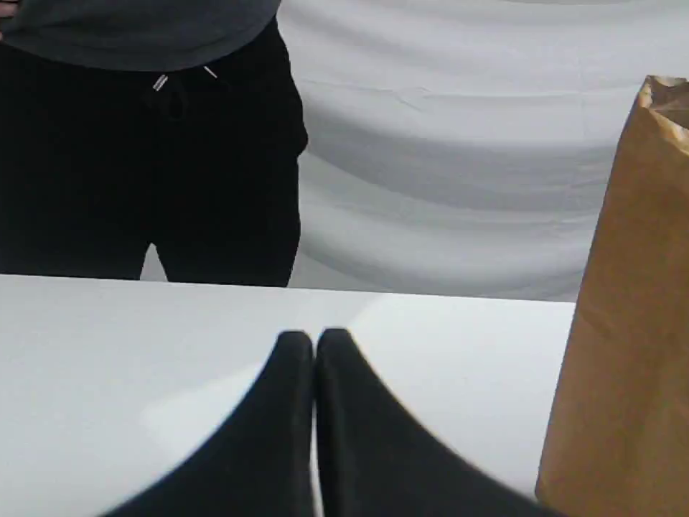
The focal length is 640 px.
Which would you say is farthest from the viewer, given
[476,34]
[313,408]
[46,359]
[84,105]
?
[476,34]

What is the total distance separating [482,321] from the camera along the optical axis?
68.0cm

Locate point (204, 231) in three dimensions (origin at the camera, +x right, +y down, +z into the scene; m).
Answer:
(-0.171, -0.033, 0.781)

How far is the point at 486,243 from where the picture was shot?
1.392 m

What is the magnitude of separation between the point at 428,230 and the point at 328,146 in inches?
11.00

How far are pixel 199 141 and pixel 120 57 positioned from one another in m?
0.125

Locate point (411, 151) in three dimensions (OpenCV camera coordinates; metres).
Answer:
(0.133, -0.213, 1.285)

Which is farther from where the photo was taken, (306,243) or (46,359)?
(306,243)

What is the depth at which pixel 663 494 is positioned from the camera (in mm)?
329

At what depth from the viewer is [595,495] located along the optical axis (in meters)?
0.382

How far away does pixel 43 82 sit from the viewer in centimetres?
66.7

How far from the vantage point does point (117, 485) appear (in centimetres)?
42.1

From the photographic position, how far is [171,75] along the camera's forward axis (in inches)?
27.24

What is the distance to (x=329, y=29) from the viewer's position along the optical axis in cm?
119.2

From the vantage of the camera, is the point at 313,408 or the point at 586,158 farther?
the point at 586,158

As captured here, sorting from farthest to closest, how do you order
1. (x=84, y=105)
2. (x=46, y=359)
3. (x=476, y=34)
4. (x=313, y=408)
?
1. (x=476, y=34)
2. (x=84, y=105)
3. (x=46, y=359)
4. (x=313, y=408)

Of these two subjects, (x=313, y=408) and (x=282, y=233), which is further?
(x=282, y=233)

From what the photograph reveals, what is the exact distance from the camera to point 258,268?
82.9 centimetres

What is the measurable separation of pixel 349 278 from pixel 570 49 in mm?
625

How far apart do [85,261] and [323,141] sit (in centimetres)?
62.5

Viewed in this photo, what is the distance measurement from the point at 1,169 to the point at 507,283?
105.3cm

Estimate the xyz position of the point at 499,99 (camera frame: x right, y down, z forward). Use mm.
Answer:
(299, -308, 1258)

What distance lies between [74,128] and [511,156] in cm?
88.2
